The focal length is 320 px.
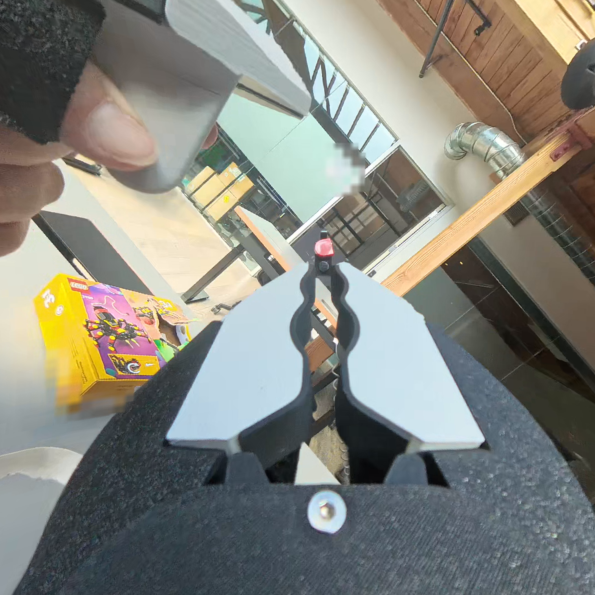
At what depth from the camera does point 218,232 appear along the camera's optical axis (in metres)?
4.245

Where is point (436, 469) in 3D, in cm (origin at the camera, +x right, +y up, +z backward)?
(2.7, -3.2, -5.8)

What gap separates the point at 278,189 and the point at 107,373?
390.7 cm

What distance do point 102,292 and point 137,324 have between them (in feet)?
0.169

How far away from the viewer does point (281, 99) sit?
10.9cm

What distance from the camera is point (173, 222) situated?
3158 mm

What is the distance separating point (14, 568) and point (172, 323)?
25.0 centimetres

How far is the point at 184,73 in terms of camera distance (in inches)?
3.68

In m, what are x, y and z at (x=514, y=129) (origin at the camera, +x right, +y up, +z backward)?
(2.439, 1.882, -3.301)

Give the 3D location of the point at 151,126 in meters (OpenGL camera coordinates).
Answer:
(-0.043, 0.051, -0.097)

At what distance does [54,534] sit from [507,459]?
0.078 metres

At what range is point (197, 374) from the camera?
0.261 feet

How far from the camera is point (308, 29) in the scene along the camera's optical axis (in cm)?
364.9

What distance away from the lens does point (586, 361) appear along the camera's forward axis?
11.465 feet

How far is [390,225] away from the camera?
405.1 centimetres

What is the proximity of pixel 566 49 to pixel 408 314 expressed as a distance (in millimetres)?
3345

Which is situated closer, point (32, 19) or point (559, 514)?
point (559, 514)

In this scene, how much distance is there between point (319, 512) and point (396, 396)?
3.0 cm

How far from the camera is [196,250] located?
3135mm
